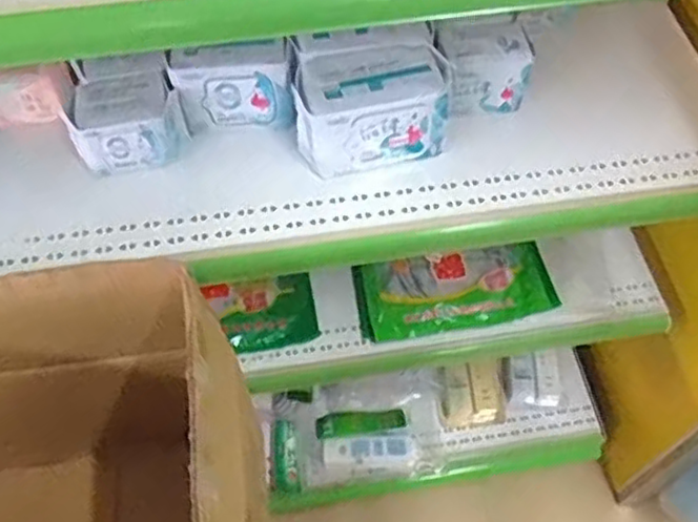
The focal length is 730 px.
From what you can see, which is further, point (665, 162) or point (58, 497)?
point (58, 497)

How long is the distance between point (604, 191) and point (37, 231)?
1.994ft

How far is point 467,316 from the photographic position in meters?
1.024

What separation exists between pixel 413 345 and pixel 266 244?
0.347m

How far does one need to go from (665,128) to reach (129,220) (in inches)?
23.96

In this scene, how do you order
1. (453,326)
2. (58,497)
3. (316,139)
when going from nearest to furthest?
(316,139)
(453,326)
(58,497)

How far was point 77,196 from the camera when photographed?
2.589 ft

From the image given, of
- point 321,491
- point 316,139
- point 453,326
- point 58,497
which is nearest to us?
point 316,139

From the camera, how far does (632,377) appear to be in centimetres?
126.5

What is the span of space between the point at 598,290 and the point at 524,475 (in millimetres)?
487

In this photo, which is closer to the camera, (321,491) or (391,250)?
(391,250)

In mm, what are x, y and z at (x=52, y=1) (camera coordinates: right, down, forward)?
(-199, -174, 487)

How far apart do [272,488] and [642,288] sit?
2.346 ft

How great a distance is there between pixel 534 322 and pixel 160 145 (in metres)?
0.567

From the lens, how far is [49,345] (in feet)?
2.617

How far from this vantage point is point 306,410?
52.89 inches

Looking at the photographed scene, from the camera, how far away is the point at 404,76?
29.56 inches

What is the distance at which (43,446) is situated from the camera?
3.722 feet

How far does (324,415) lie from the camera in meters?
1.381

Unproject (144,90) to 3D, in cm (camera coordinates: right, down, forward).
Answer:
(-21.6, -18.0, 76.7)

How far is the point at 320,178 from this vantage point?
2.618 ft

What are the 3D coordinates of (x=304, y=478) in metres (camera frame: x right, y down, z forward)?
(-0.080, 0.391, 1.306)

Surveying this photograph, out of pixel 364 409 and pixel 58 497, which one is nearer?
pixel 58 497
